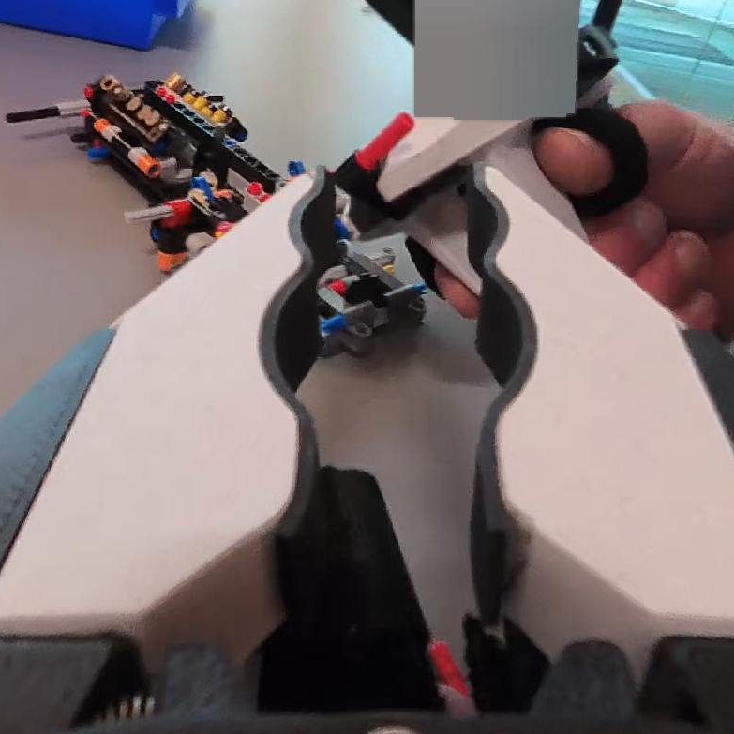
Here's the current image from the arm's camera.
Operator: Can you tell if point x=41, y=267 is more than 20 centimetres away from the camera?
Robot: yes
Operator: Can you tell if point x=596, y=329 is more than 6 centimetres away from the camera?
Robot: yes
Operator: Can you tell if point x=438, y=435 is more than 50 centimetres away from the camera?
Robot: no
